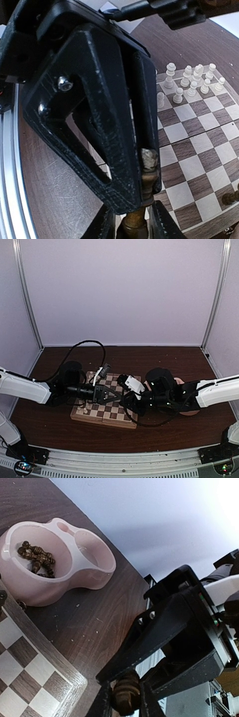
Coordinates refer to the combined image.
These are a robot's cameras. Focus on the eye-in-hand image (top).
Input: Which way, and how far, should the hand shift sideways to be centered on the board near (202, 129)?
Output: 4.3 inches right
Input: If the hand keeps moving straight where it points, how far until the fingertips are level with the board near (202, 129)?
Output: roughly 6.1 inches
